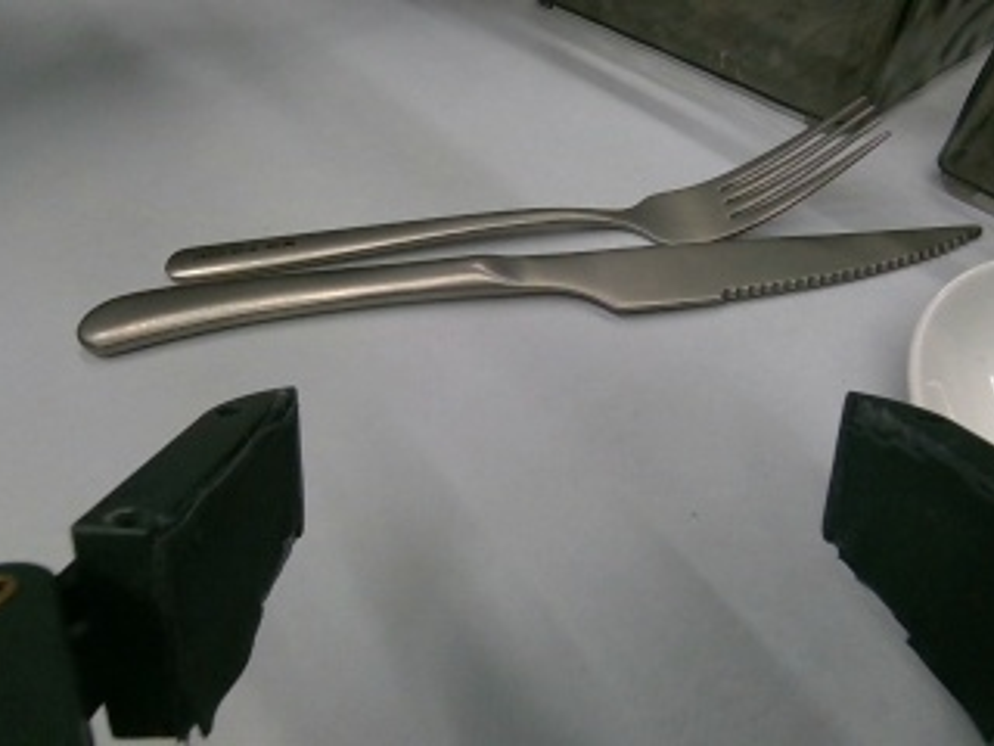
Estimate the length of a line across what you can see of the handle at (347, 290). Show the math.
True size ≈ 11.5 cm
Edges: (78, 330), (517, 265)
Apparent size = √((517 − 78)² + (330 − 265)²) = 444 px
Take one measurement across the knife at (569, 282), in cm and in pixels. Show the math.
True size ≈ 21.9 cm
Edges: (81, 321), (942, 254)
Apparent size = √((942 − 81)² + (321 − 254)²) = 864 px
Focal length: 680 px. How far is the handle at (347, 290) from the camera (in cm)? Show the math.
Distance = focal length × true size ÷ apparent size = 680 × 11.5 ÷ 444 = 17.6 cm
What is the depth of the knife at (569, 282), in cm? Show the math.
Distance = focal length × true size ÷ apparent size = 680 × 21.9 ÷ 864 = 17.2 cm
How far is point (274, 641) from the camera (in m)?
0.12
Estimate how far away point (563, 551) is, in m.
0.13
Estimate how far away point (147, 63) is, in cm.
27.6
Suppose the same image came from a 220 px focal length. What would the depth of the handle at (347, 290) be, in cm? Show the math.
Distance = focal length × true size ÷ apparent size = 220 × 11.5 ÷ 444 = 5.7 cm
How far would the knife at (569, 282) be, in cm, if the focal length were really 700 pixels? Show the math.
Distance = focal length × true size ÷ apparent size = 700 × 21.9 ÷ 864 = 17.7 cm
